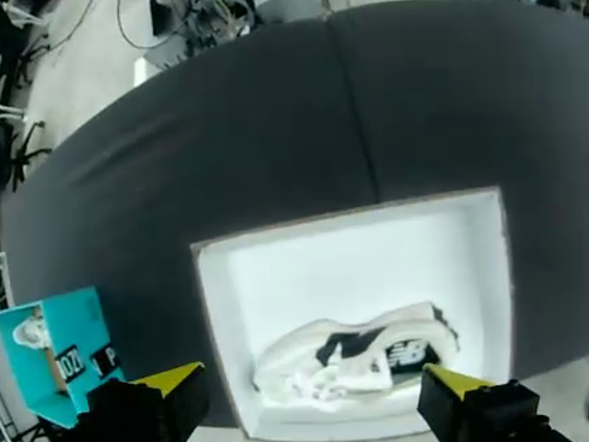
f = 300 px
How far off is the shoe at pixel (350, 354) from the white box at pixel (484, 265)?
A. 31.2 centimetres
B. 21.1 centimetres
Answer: B
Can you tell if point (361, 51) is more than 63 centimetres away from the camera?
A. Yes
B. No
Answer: B
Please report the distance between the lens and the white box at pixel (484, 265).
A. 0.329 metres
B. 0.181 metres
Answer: A
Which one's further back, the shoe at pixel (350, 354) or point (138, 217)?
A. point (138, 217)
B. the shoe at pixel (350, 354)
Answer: A
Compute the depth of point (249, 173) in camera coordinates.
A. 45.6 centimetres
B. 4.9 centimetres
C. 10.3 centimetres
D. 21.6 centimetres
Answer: A
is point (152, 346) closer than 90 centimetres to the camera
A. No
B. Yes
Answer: B
